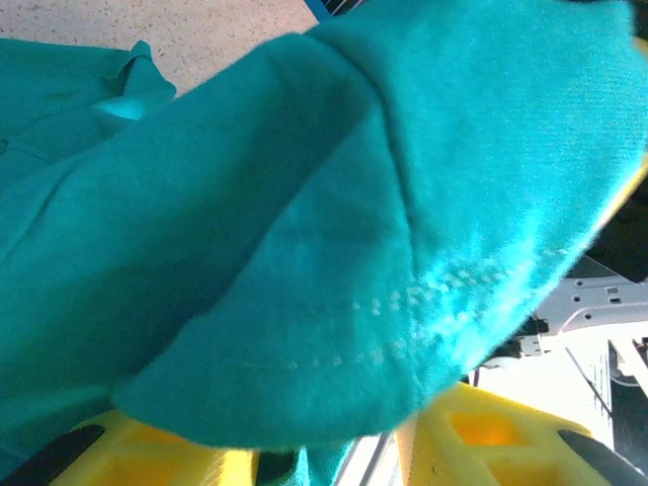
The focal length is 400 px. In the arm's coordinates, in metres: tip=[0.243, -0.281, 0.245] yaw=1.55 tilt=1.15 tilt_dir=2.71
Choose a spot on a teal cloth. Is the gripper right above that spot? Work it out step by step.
Teal cloth: at (356, 162)
Where the gripper would land: (92, 432)
Offset right in the image ≈ -0.033 m, after correcting for the viewing angle (in raw pixels, the point is right of the landing spot)
Offset up in the image ≈ 0.020 m
Image right, in the arm's axes = (cos(yaw), sin(yaw)) = (cos(1.55), sin(1.55)) = (0.021, 1.000)
Image up, in the arm's axes = (-sin(yaw), cos(yaw)) = (-1.000, 0.021)
Move = offset right × image right + offset up × image up = -0.033 × (0.021, 1.000) + 0.020 × (-1.000, 0.021) = (-0.021, -0.033) m
Target = tip + move = (0.243, -0.281) + (-0.021, -0.033) = (0.222, -0.314) m
Length of the move = √((-0.021)² + (-0.033)²) = 0.039 m
Lined up (within 0.02 m)? 0.039 ≥ 0.02, so no
